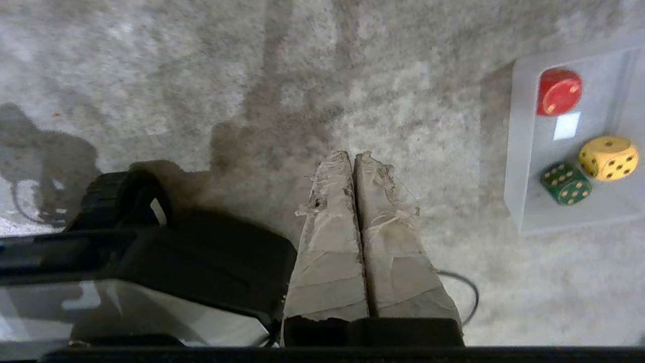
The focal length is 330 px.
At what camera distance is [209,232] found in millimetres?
534

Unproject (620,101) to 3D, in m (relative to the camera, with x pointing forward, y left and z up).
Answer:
(0.457, -0.422, 0.117)

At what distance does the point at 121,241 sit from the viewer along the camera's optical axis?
369 millimetres

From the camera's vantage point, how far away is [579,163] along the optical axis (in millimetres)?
511

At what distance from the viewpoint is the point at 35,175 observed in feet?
1.79

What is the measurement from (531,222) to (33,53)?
2.539 ft

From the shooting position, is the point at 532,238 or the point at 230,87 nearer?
the point at 230,87

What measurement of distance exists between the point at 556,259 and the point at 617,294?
202mm

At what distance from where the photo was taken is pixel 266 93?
0.46 meters

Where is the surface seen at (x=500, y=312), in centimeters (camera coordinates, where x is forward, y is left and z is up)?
(73.4, -40.1, -29.2)

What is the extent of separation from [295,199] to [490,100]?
338mm

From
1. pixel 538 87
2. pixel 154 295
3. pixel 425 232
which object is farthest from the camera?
pixel 425 232

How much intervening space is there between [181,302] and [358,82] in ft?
1.14

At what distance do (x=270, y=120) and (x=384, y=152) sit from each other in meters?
0.18

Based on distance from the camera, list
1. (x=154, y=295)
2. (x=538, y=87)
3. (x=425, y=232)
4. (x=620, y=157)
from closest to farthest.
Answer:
(x=154, y=295), (x=538, y=87), (x=620, y=157), (x=425, y=232)

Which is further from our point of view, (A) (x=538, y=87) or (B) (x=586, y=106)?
(B) (x=586, y=106)

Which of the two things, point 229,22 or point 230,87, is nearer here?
point 229,22

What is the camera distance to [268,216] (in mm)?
585

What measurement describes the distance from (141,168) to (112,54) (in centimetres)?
18.1

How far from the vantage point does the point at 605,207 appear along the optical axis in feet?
1.64

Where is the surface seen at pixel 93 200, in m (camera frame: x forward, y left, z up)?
(0.445, 0.317, -0.023)

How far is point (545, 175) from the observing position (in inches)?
20.13

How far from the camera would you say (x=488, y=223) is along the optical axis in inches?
23.05
